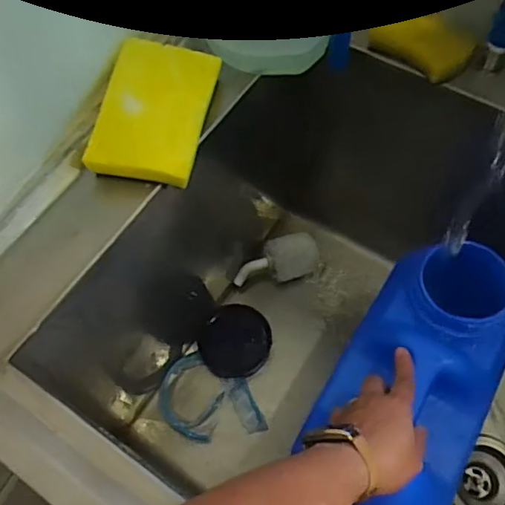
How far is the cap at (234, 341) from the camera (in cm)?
80.5
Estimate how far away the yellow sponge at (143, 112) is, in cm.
51.0
